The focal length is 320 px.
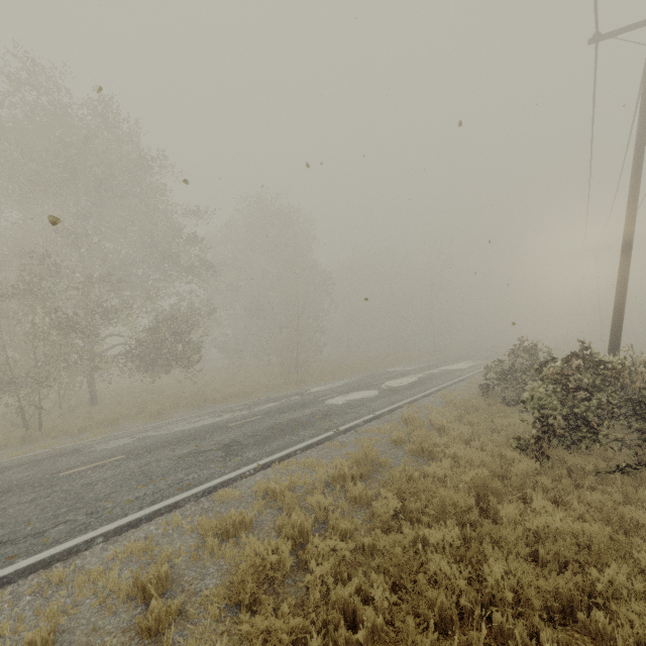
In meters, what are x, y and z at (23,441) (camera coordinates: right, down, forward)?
(-11.69, 4.63, 12.62)

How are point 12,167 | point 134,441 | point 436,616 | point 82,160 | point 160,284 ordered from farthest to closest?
point 160,284 > point 82,160 > point 12,167 > point 134,441 > point 436,616

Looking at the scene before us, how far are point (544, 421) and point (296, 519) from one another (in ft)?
19.2

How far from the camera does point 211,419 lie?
43.7 ft

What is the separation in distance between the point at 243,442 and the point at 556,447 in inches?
338

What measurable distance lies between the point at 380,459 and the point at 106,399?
17.6 m

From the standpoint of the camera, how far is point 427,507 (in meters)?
6.36

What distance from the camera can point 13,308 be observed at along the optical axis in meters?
13.9

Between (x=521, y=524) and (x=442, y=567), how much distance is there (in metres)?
2.29

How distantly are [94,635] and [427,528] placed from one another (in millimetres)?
4827

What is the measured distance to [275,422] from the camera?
40.1 feet

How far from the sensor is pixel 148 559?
529 centimetres

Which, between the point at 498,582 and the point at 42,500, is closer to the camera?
the point at 498,582

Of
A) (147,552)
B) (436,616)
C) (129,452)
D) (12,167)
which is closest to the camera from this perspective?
(436,616)

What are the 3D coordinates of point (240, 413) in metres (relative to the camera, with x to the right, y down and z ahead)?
(-3.58, 3.93, 14.04)

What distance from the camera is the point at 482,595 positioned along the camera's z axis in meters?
4.28

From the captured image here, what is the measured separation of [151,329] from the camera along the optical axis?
51.8 ft

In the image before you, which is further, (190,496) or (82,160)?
(82,160)

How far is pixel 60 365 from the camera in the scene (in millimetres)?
14633

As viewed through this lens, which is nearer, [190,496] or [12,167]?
[190,496]

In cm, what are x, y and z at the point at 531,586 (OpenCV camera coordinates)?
(251, 318, 389)

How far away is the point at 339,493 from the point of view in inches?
280

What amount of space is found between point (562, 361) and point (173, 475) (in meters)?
10.2
